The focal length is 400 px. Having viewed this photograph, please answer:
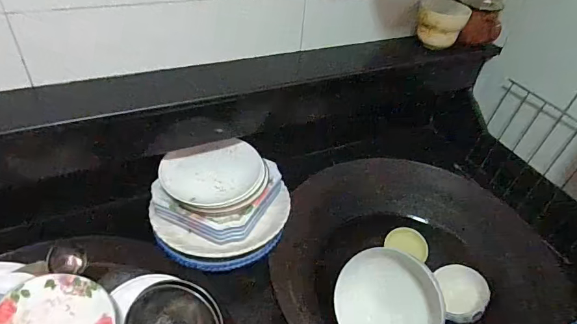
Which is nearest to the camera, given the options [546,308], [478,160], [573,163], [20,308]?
[20,308]

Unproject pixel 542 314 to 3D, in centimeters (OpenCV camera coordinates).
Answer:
(45.5, 27.3, 71.0)

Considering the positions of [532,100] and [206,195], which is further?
[532,100]

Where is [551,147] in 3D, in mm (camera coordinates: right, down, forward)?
(549, -31, 819)

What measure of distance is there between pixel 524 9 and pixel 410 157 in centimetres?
45.1

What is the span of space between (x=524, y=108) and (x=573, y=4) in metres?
0.247

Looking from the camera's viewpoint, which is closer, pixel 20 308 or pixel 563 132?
pixel 20 308

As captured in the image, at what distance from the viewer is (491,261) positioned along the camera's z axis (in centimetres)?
83.3

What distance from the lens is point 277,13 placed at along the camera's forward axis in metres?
0.711

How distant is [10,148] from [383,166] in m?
0.748

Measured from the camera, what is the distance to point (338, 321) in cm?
73.9

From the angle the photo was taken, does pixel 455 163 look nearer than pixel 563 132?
No

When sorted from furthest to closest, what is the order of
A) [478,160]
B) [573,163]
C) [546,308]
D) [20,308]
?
[478,160] → [573,163] → [546,308] → [20,308]

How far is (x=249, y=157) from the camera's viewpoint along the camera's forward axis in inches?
29.44

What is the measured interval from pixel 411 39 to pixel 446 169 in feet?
1.021

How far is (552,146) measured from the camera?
32.09 inches

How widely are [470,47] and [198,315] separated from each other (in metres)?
0.765

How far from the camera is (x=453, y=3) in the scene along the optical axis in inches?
32.52

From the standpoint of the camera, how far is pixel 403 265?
2.306 feet

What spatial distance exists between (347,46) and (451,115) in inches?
11.78

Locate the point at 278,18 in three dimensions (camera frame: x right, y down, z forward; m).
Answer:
(-0.018, -0.260, 0.717)

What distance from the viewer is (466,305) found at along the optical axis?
31.40 inches

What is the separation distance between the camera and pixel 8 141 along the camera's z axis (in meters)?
0.653
